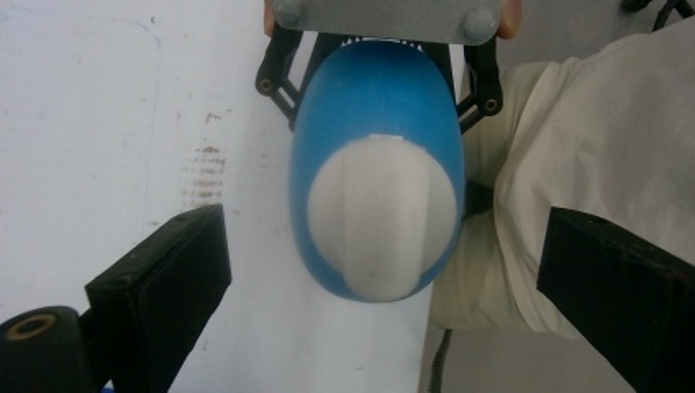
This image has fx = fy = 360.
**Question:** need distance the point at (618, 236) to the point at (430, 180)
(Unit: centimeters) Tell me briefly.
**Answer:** The distance is about 6 cm.

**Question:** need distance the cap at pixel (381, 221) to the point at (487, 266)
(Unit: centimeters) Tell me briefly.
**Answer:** The distance is about 49 cm.

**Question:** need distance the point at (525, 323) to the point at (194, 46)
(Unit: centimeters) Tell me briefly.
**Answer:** The distance is about 54 cm.

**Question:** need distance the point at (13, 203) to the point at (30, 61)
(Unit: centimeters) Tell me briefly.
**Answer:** The distance is about 15 cm.

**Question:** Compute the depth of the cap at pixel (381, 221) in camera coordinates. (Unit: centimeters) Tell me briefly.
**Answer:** Roughly 6 cm from the viewpoint.

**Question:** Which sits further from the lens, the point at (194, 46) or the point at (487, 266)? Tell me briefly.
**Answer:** Probably the point at (487, 266).

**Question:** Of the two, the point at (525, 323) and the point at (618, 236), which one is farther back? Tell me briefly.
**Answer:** Looks like the point at (525, 323).

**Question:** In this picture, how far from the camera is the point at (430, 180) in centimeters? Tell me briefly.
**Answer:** About 7 cm from the camera.

